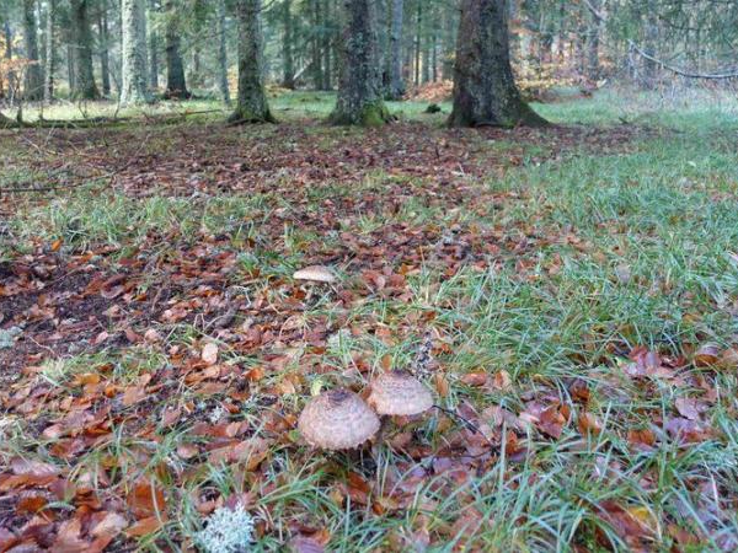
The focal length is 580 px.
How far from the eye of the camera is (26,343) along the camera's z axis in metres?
2.83

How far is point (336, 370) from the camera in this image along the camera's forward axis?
7.97 feet

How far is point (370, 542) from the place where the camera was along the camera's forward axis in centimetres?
159

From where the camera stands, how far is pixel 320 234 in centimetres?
417

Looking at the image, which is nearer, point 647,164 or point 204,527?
point 204,527

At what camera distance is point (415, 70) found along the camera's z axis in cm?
3445

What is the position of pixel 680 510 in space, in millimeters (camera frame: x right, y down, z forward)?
(862, 648, 1627)

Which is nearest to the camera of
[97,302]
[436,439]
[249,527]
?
[249,527]

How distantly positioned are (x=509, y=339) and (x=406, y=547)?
1.25 metres

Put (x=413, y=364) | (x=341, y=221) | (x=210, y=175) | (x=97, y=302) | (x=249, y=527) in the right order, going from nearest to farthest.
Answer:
(x=249, y=527) < (x=413, y=364) < (x=97, y=302) < (x=341, y=221) < (x=210, y=175)

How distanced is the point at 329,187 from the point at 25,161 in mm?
3623

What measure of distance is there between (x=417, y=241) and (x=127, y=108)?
34.1 ft

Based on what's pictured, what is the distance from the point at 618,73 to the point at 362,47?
4008 millimetres

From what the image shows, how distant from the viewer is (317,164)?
6.61 m

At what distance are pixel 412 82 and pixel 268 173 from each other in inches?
1030

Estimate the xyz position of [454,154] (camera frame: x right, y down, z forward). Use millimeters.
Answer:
(1076, -1542, 7368)

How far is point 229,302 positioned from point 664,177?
414cm

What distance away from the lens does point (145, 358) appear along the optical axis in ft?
8.62

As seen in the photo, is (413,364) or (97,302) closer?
(413,364)

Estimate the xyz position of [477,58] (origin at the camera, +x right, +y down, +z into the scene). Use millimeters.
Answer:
(1753, -3520, 9433)

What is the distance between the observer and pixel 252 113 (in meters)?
10.1

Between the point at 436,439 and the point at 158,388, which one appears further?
the point at 158,388

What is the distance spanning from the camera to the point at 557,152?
7.38 meters
